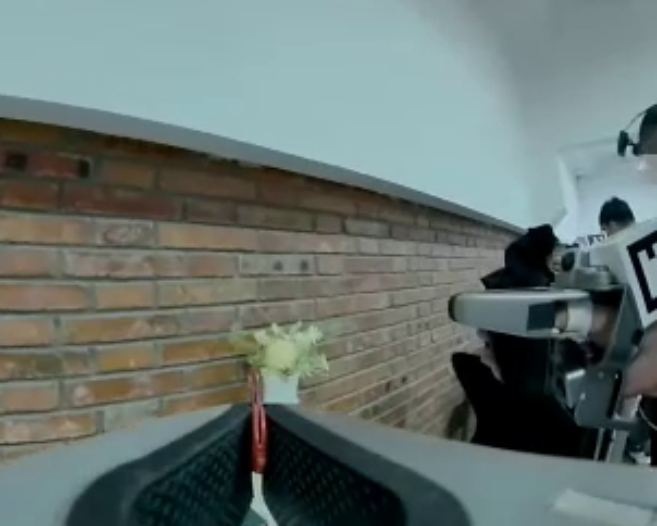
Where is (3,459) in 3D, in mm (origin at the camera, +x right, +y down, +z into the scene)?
(-534, 360, 344)

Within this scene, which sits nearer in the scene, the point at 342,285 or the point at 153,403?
the point at 153,403

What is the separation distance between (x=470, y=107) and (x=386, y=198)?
0.816m

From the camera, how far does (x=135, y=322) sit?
1.784 ft

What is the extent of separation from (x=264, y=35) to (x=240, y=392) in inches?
31.59

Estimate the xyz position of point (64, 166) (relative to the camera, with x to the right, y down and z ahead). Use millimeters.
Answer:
(-459, -173, 444)

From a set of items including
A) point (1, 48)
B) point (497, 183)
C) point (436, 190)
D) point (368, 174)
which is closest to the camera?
point (1, 48)

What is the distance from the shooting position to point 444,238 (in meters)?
1.516

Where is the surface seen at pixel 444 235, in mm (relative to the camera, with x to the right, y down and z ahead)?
(535, -121, 1517)

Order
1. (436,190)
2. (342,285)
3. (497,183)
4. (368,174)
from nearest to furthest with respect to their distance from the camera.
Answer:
(368,174), (342,285), (436,190), (497,183)

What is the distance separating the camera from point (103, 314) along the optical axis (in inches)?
19.64

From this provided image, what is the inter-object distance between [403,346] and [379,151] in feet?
2.342

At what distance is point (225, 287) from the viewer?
2.271ft

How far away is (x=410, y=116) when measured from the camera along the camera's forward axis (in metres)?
1.041

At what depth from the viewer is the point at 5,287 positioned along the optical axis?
0.374 meters

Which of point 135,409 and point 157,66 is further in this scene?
point 135,409

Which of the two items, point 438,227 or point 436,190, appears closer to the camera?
point 436,190

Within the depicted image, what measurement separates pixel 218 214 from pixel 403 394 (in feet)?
3.214

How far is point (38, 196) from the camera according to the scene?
413 mm

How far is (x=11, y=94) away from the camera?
11.02 inches

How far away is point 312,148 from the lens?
698mm

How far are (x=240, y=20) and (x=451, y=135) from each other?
0.996m

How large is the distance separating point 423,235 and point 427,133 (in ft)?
1.351
